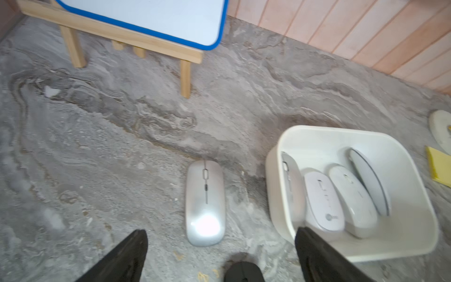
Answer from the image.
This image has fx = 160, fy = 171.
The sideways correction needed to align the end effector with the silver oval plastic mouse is 22 millimetres left.
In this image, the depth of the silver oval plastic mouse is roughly 210 millimetres.
